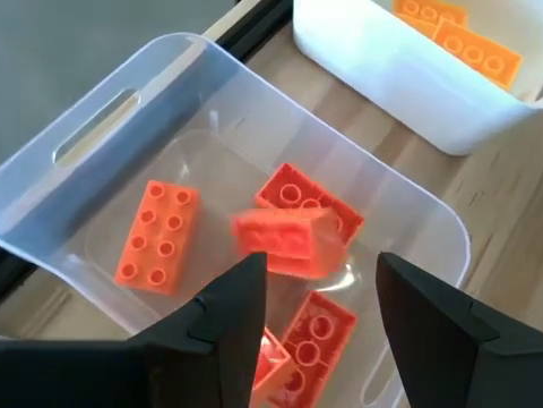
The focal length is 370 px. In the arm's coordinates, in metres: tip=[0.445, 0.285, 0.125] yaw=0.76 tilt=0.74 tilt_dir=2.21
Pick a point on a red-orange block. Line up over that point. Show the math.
Red-orange block: pixel (318, 334)
Where the gripper would land: (289, 315)
Gap right in the image ≈ 0.014 m
Gap up in the image ≈ -0.012 m
Image right, in the arm's axes = (cos(yaw), sin(yaw)) = (cos(0.76), sin(0.76)) = (0.725, 0.689)
Image up, in the arm's axes = (-sin(yaw), cos(yaw)) = (-0.689, 0.725)
Move = gap right × image right + gap up × image up = 0.014 × (0.725, 0.689) + (-0.012) × (-0.689, 0.725) = (0.018, 0.001) m
Goal = tip + move = (0.445, 0.285) + (0.018, 0.001) = (0.463, 0.286) m
Distance to move = √(0.018² + 0.001²) = 0.018 m
Lined up to begin with (within 0.02 m)? 0.018 < 0.02, so yes
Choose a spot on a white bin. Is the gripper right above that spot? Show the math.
White bin: pixel (439, 96)
Where the gripper would land: (289, 315)
Gap right in the image ≈ 0.098 m
Gap up in the image ≈ 0.139 m
Image right, in the arm's axes = (cos(yaw), sin(yaw)) = (cos(0.76), sin(0.76)) = (0.725, 0.689)
Image up, in the arm's axes = (-sin(yaw), cos(yaw)) = (-0.689, 0.725)
Move = gap right × image right + gap up × image up = 0.098 × (0.725, 0.689) + 0.139 × (-0.689, 0.725) = (-0.025, 0.168) m
Goal = tip + move = (0.445, 0.285) + (-0.025, 0.168) = (0.420, 0.453) m
Distance to move = √((-0.025)² + 0.168²) = 0.170 m
Lined up (within 0.02 m)? 0.170 ≥ 0.02, so no
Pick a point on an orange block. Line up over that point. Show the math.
Orange block: pixel (149, 271)
Where the gripper would land: (289, 315)
Gap right in the image ≈ -0.082 m
Gap up in the image ≈ 0.021 m
Image right, in the arm's axes = (cos(yaw), sin(yaw)) = (cos(0.76), sin(0.76)) = (0.725, 0.689)
Image up, in the arm's axes = (-sin(yaw), cos(yaw)) = (-0.689, 0.725)
Move = gap right × image right + gap up × image up = -0.082 × (0.725, 0.689) + 0.021 × (-0.689, 0.725) = (-0.074, -0.041) m
Goal = tip + move = (0.445, 0.285) + (-0.074, -0.041) = (0.371, 0.244) m
Distance to move = √((-0.074)² + (-0.041)²) = 0.085 m
Lined up to begin with (within 0.02 m)? 0.085 ≥ 0.02, so no
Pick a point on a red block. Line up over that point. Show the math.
Red block: pixel (293, 234)
Where the gripper would land: (289, 315)
Gap right in the image ≈ -0.002 m
Gap up in the image ≈ 0.038 m
Image right, in the arm's axes = (cos(yaw), sin(yaw)) = (cos(0.76), sin(0.76)) = (0.725, 0.689)
Image up, in the arm's axes = (-sin(yaw), cos(yaw)) = (-0.689, 0.725)
Move = gap right × image right + gap up × image up = -0.002 × (0.725, 0.689) + 0.038 × (-0.689, 0.725) = (-0.028, 0.026) m
Goal = tip + move = (0.445, 0.285) + (-0.028, 0.026) = (0.417, 0.311) m
Distance to move = √((-0.028)² + 0.026²) = 0.038 m
Lined up to begin with (within 0.02 m)? 0.038 ≥ 0.02, so no
